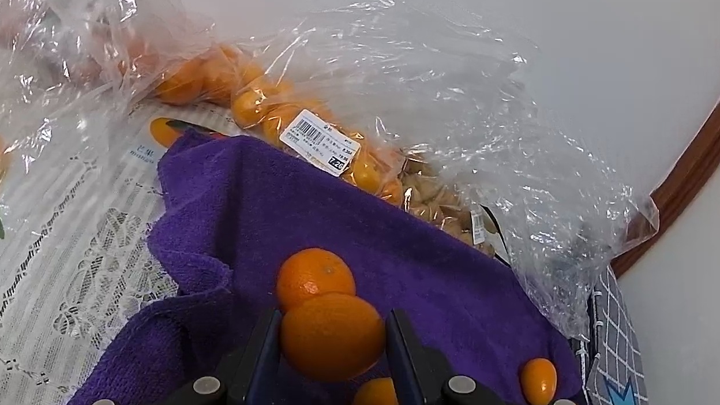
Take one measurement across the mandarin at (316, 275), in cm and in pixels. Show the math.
Physical span ≈ 3.7 cm
Opposite edges: (276, 286), (348, 267)
Span in the image = √((348 − 276)² + (286 − 267)²) = 74 px
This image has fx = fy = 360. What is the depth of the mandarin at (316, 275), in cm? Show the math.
Depth = focal length × physical span / span in the image = 360 × 3.7 / 74 = 18.0 cm
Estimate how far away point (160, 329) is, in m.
0.10
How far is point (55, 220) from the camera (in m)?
0.13
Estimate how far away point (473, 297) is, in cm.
28.6
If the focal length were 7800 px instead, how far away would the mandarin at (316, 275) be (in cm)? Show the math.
Depth = focal length × physical span / span in the image = 7800 × 3.7 / 74 = 390.0 cm
